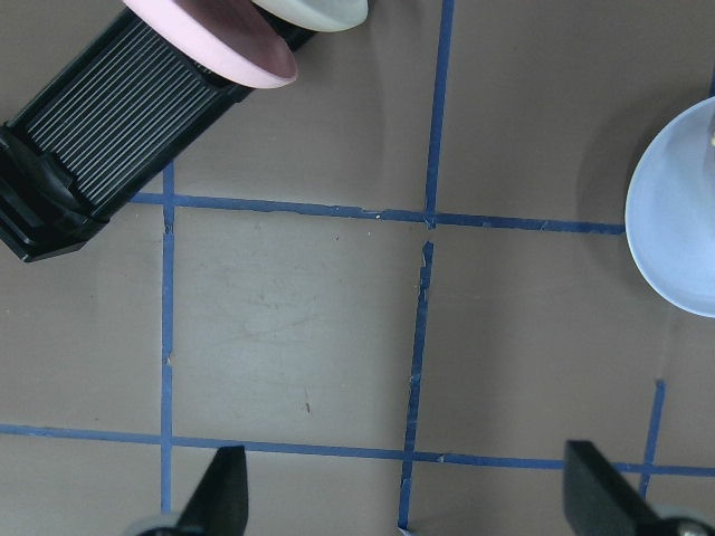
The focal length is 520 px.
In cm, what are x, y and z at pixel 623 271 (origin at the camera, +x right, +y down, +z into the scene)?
(24.5, 0.2, 48.1)

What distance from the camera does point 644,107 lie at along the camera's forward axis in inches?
17.95

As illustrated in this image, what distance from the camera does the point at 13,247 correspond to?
1.330ft

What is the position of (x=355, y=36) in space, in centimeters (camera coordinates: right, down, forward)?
(-0.4, -20.1, 44.5)

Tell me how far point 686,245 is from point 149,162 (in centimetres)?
48.5

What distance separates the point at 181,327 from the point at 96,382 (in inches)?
3.97

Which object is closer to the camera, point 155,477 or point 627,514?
point 627,514

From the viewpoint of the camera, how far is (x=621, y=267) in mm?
480

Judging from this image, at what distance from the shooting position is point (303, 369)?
1.627 feet

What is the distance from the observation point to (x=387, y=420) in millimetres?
505

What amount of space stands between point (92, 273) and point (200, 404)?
160mm

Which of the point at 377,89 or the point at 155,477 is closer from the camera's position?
the point at 377,89

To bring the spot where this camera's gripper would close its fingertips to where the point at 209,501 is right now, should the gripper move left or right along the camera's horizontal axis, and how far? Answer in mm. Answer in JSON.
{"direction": "left", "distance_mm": 46}

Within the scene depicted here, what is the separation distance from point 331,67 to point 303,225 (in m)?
0.139

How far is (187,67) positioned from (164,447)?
0.354 m

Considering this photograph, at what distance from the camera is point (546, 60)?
44.9cm

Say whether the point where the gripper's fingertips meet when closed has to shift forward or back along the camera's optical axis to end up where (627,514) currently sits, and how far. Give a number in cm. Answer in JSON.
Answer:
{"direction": "back", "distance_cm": 5.1}

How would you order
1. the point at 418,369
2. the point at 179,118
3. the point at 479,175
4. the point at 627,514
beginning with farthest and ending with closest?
the point at 418,369
the point at 479,175
the point at 179,118
the point at 627,514

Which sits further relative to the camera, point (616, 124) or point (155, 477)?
point (155, 477)

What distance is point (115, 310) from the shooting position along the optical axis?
0.485m

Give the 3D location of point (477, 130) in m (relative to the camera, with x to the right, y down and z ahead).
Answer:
(0.104, -0.124, 0.459)

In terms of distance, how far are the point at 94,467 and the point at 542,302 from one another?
1.527ft

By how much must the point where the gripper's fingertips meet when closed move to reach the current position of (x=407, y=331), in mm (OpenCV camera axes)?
(32, 0, 330)

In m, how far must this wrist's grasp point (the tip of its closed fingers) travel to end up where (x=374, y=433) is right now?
0.362

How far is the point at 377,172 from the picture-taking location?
465mm

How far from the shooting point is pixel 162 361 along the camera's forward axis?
0.494 metres

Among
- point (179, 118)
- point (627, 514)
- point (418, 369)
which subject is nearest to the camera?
point (627, 514)
